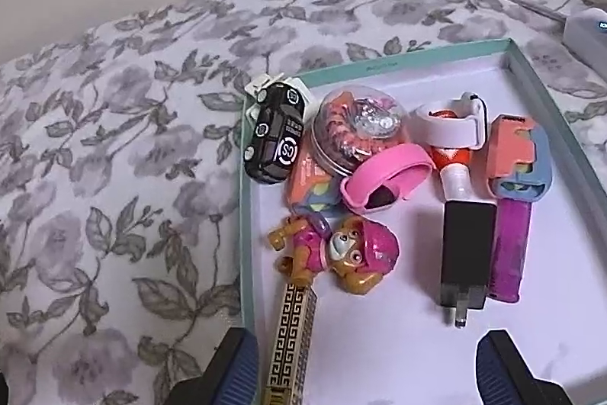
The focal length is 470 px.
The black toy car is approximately 3.5 cm in width.
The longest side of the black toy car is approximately 7.4 cm.
